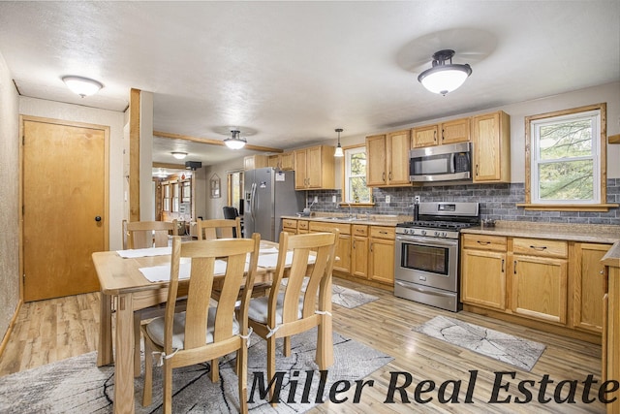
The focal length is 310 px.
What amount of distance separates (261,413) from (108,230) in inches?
132

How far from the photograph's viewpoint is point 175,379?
2.04 meters

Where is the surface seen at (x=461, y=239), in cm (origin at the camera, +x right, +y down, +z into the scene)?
(165, 36, 339)

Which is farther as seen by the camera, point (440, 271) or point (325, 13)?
point (440, 271)

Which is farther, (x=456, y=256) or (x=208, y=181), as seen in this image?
(x=208, y=181)

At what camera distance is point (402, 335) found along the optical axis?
2.75 meters

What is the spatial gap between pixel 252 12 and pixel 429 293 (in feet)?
10.7

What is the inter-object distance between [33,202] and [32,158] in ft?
1.64

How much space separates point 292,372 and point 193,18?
2.43 m

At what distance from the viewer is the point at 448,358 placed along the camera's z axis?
2373mm

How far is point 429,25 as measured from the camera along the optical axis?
2.04 meters

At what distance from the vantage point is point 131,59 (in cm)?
256

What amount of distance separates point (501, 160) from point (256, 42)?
2.87 meters

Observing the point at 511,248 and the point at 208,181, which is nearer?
the point at 511,248

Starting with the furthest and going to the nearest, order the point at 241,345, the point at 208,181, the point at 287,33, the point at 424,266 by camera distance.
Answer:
the point at 208,181
the point at 424,266
the point at 287,33
the point at 241,345

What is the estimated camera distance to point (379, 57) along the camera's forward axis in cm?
251

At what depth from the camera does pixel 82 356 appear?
7.64 ft

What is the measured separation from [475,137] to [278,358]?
3.20 meters

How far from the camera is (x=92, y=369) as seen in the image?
7.05ft

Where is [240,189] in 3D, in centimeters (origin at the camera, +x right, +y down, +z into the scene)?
(-189, -48, 848)

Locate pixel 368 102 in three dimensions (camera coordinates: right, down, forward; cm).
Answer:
(68, -122, 362)

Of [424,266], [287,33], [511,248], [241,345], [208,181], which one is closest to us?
[241,345]

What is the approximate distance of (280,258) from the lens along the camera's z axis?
1.72 metres
